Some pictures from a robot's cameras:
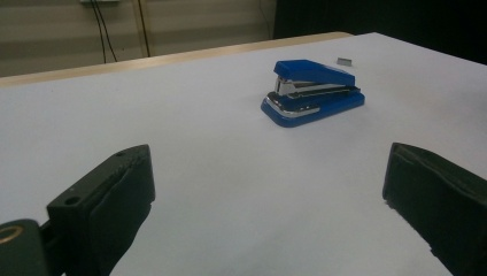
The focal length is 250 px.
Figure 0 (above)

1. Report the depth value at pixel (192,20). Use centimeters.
147.4
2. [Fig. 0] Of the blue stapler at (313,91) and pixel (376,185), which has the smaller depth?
pixel (376,185)
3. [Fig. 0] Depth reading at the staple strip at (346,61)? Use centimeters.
42.8
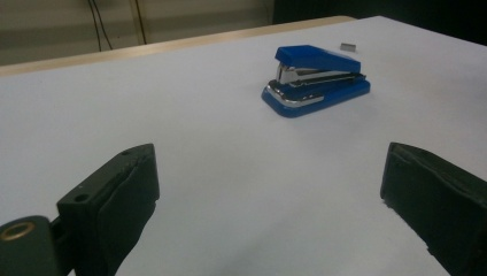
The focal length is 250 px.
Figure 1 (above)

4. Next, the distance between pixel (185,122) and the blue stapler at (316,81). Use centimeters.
14.6
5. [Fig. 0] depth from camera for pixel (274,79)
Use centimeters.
36.8
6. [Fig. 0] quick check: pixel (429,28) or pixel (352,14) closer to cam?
pixel (429,28)
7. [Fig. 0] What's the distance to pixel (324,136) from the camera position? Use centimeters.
26.6
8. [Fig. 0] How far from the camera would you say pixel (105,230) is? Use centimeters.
6.3
